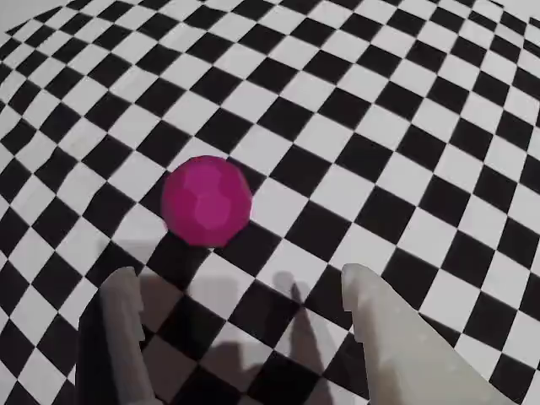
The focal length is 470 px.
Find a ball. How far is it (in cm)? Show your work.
Pixel: (207, 201)
Edges: (199, 247), (212, 156)
Apparent span = sqrt((212 - 199)^2 + (247 - 156)^2) = 92 px
Real span: about 3.3 cm
Depth = focal length * real span / apparent span = 470 * 3.3 / 92 = 16.9 cm
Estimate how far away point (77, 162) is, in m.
0.195
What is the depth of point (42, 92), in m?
0.216
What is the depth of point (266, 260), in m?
0.177
